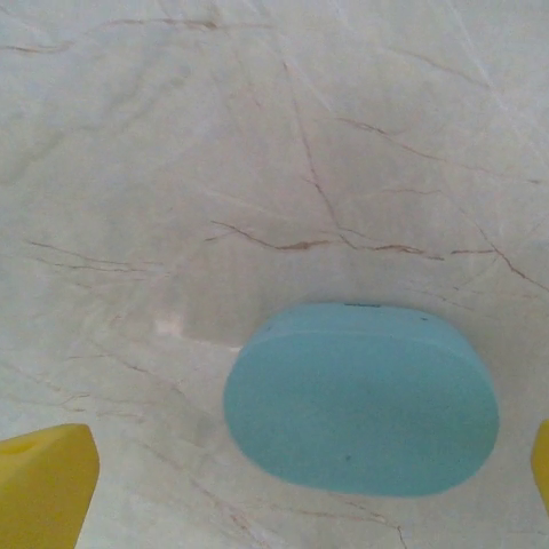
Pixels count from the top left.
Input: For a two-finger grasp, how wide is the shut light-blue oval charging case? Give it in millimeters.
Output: ~57 mm
